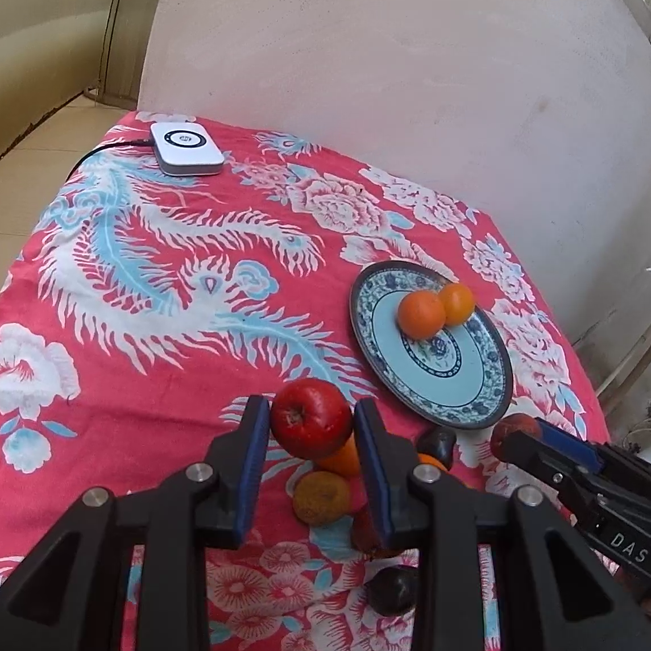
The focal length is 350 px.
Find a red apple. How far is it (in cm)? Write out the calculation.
Position in the image: (311, 414)
Opposite edges: (311, 378), (311, 459)
Size in the image = 459 − 378 = 81 px
Physical size ≈ 2.8 cm
Depth = focal length × physical size ÷ size in the image = 350 × 2.8 ÷ 81 = 12.1 cm
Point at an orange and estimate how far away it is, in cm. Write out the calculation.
Position in the image: (422, 314)
Opposite edges: (421, 290), (421, 340)
Size in the image = 340 − 290 = 50 px
Physical size ≈ 3.4 cm
Depth = focal length × physical size ÷ size in the image = 350 × 3.4 ÷ 50 = 23.8 cm
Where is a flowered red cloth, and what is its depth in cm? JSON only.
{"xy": [157, 299], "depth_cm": 18.9}
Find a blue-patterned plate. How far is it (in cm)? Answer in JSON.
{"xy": [453, 378], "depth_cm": 23.3}
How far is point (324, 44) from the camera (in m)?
0.306
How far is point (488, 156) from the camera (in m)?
0.433
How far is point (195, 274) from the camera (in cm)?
21.0
